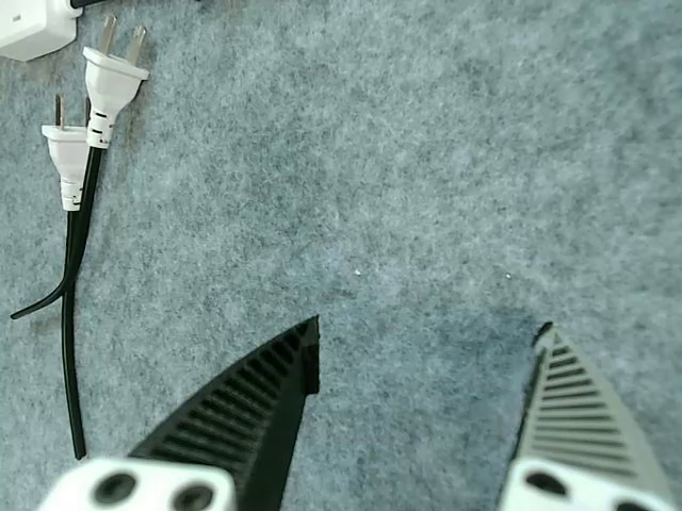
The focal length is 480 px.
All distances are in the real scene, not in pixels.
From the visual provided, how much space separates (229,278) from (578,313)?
117 mm

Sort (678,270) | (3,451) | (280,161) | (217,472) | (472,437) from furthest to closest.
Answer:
(3,451), (280,161), (472,437), (678,270), (217,472)

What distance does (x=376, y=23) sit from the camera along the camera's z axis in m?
0.141

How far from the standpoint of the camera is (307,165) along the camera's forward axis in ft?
0.517

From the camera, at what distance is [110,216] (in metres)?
0.219

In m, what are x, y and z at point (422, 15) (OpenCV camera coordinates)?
(0.023, -0.066, 0.133)

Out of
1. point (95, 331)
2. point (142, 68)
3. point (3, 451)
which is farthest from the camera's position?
point (3, 451)

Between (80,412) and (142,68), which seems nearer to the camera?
(142,68)

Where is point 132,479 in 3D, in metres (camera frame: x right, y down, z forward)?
(-0.033, 0.035, 0.076)

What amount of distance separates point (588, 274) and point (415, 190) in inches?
1.95

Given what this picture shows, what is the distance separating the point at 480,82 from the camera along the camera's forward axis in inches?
4.94

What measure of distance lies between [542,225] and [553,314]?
0.022 m

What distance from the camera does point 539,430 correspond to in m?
0.080

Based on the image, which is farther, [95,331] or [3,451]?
[3,451]

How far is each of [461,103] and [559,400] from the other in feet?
0.259

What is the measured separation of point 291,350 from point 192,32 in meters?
0.135

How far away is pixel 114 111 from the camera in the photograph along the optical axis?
0.198m

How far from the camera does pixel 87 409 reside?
23.6cm

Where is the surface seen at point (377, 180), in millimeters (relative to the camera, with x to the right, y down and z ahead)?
(11, -22, 143)

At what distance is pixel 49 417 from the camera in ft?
0.844

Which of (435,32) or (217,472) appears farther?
(435,32)

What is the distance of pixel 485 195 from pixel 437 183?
0.014 meters

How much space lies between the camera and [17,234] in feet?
0.873
